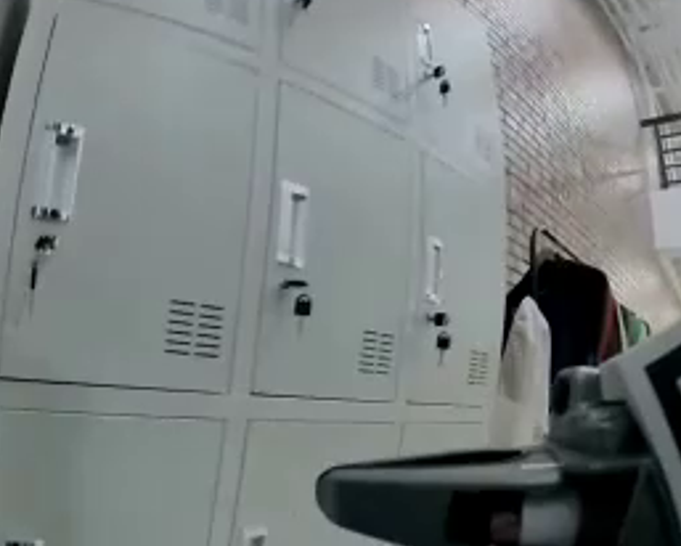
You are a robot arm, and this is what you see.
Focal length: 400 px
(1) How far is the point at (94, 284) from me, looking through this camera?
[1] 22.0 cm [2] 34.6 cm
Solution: 2
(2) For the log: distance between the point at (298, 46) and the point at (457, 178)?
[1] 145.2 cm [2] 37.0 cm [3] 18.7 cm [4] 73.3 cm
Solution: 2
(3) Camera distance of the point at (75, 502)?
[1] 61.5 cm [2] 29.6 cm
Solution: 2
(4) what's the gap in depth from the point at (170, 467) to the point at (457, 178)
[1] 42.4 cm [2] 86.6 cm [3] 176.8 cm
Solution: 1
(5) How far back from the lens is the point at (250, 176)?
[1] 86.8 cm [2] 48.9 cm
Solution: 2
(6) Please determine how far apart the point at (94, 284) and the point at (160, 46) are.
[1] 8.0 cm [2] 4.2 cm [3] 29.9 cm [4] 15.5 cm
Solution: 3
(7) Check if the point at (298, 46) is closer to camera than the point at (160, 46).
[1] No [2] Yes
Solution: 1
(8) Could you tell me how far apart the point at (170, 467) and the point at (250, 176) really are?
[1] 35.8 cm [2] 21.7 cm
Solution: 1
